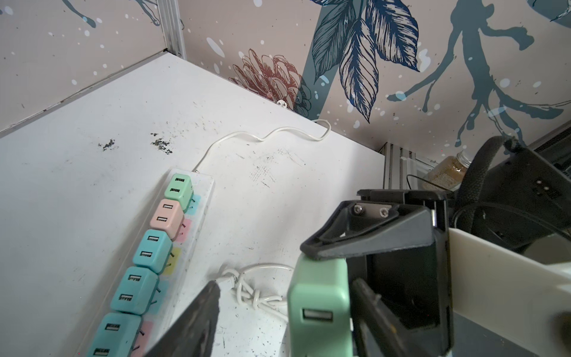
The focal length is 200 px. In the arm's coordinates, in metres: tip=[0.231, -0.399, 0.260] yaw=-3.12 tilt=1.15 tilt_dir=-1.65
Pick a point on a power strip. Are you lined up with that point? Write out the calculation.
Power strip: pixel (205, 191)
Going straight down, the gripper lands at: (282, 289)
Offset right in the image: about -0.093 m
Offset up in the image: about 0.179 m
Image right, in the arm's axes = (cos(yaw), sin(yaw)) = (cos(-3.12), sin(-3.12)) = (-1.000, -0.022)
Image up, in the arm's axes = (-sin(yaw), cos(yaw)) = (0.022, -1.000)
Move = offset right * image right + offset up * image up = -0.093 * (-1.000, -0.022) + 0.179 * (0.022, -1.000) = (0.097, -0.177) m
Goal = tip + move = (0.231, -0.399) + (0.097, -0.177) = (0.328, -0.576) m
Length of the move = sqrt(0.097^2 + (-0.177)^2) = 0.202 m
Lined up (within 0.02 m)? 0.202 >= 0.02, so no
